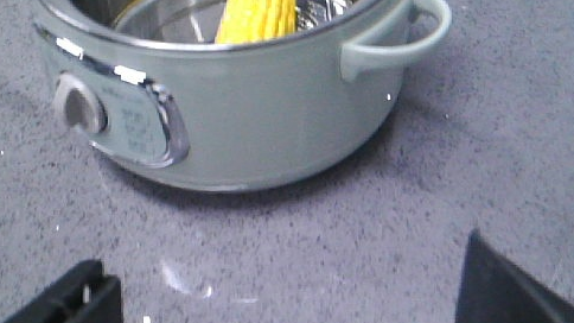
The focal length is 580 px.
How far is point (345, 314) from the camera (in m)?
0.334
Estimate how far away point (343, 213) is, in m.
0.381
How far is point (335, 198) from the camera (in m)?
0.390
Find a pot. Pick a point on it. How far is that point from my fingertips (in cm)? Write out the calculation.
Where the fingertips would meet: at (290, 297), depth ≈ 11.7 cm
Pot: at (190, 112), depth ≈ 31.3 cm
Forward = object depth - fingertip depth = 31.3 - 11.7 = 19.6 cm
Right of the fingertips ≈ -4.8 cm
Down from the fingertips ≈ -4.5 cm
Straight-line distance = √(forward² + right² + down²) = √(19.6² + (-4.8)² + (-4.5)²) = 20.7 cm
